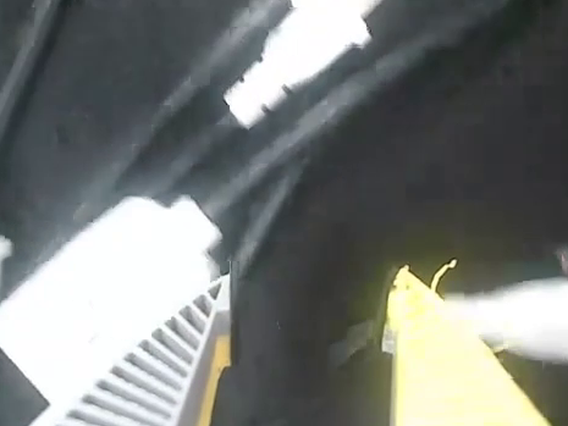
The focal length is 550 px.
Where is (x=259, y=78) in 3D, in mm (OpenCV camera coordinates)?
(-6, -34, 141)

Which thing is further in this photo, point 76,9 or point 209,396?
point 76,9

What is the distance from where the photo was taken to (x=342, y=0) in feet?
0.453

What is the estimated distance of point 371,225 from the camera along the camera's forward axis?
0.467 feet

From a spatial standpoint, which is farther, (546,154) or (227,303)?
(546,154)

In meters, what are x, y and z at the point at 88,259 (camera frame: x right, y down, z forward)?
(-0.045, 0.011, 0.131)

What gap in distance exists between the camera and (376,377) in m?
0.142

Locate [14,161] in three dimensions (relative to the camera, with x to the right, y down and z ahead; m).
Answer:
(-0.072, -0.014, 0.151)

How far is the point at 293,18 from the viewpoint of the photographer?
14.0 cm

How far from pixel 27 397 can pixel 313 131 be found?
0.346ft

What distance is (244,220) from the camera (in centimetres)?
14.3

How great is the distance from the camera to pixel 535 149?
0.459ft

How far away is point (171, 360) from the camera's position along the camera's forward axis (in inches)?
3.83

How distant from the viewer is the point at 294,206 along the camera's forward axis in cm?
14.3

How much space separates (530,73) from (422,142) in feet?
0.106

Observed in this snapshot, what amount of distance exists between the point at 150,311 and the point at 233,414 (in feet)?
0.123

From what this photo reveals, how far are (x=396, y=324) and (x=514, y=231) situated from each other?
5.1 centimetres

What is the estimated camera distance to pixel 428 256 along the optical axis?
14.1cm

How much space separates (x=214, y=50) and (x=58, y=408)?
9.3 cm

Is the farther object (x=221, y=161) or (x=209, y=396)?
(x=221, y=161)

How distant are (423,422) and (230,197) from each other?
0.076m
